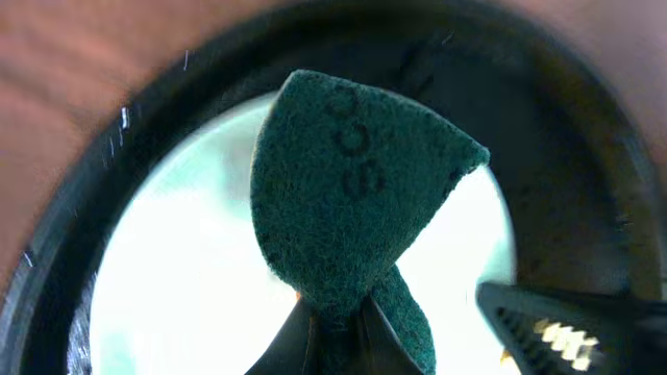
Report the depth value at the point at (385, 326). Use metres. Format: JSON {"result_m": 0.070}
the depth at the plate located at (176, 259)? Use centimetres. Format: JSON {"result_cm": 14.2}
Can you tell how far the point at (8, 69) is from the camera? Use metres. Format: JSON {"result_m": 0.120}
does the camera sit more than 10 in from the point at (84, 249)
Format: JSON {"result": false}
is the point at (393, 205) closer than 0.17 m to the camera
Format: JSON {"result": true}
